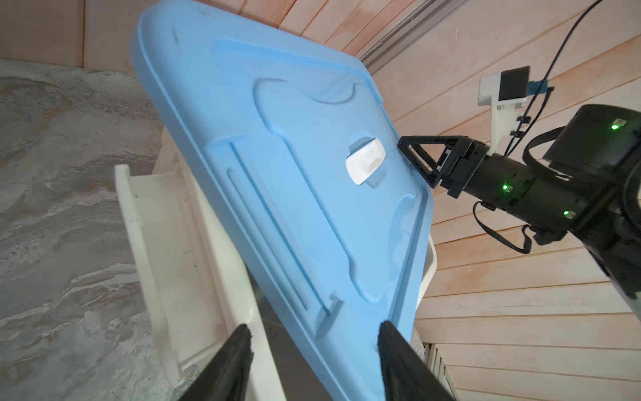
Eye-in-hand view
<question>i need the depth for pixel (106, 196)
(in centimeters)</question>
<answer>Somewhere near 21.4 cm.</answer>
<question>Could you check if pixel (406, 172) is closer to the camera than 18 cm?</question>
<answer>no</answer>
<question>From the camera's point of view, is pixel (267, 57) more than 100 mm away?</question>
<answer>yes</answer>
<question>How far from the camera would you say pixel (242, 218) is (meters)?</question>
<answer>Roughly 0.103 m.</answer>
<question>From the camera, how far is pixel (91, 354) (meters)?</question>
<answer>0.179 m from the camera.</answer>
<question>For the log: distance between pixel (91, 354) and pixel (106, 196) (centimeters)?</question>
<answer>That's roughly 12.6 cm.</answer>
